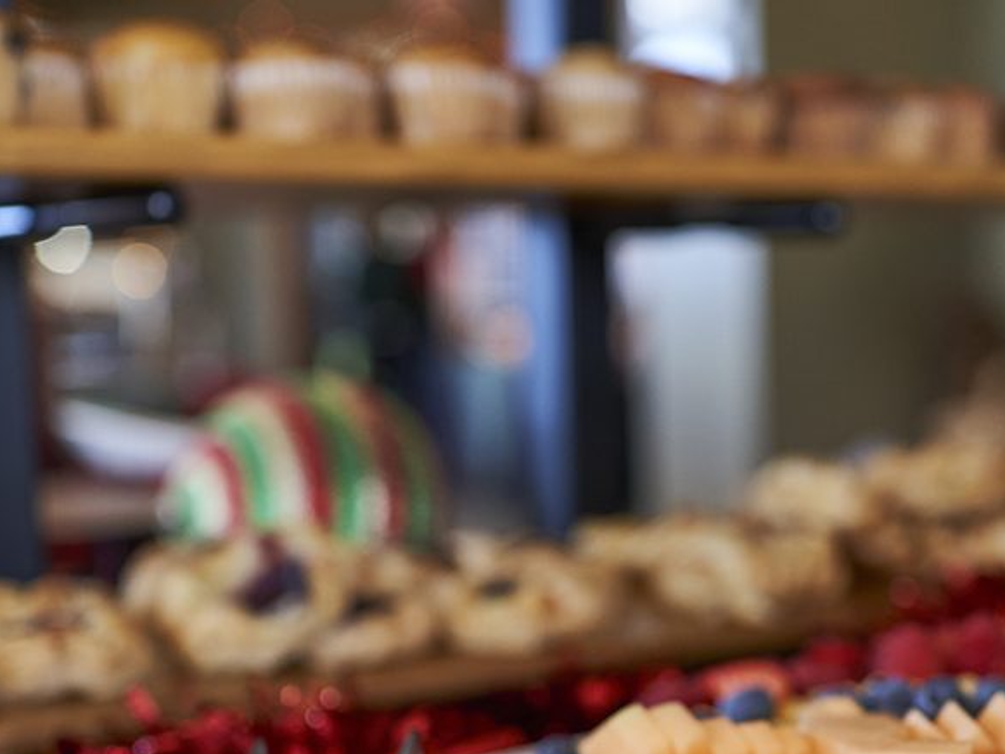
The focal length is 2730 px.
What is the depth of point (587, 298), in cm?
128.9
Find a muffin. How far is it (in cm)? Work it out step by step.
Position in the image: (301, 92)
Edges: (230, 80), (374, 106)
Span in the image = sqrt((374 - 230)^2 + (106 - 80)^2) = 146 px
Physical span: about 5.2 cm
Depth = focal length * physical span / span in the image = 2730 * 5.2 / 146 = 97.2 cm
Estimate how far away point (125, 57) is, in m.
0.943
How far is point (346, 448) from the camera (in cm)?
125.4
